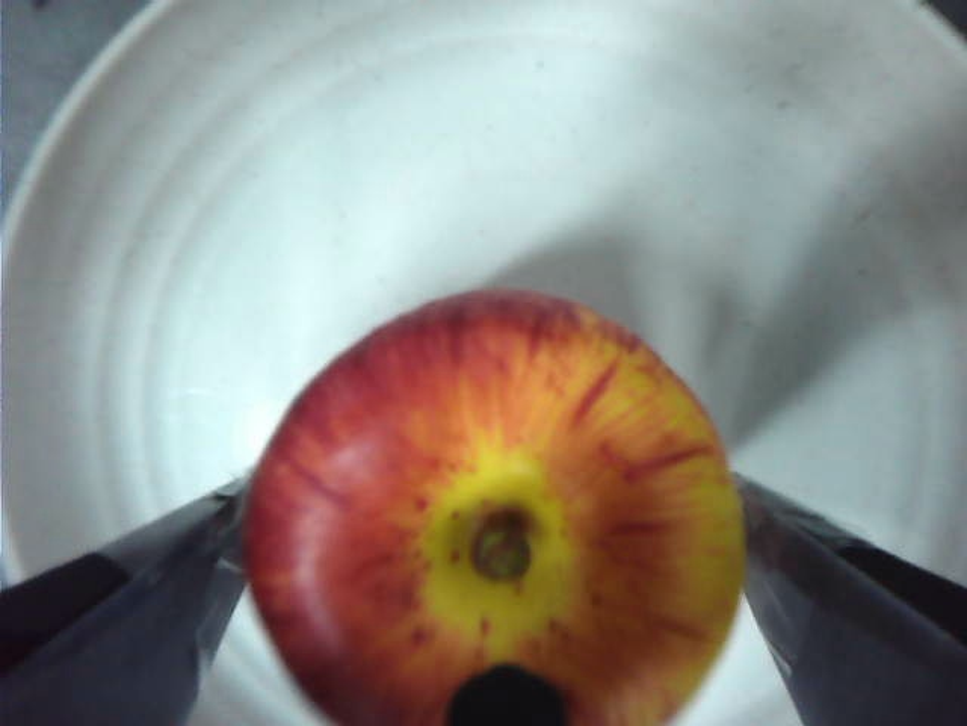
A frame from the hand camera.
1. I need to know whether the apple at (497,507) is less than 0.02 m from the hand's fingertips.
no
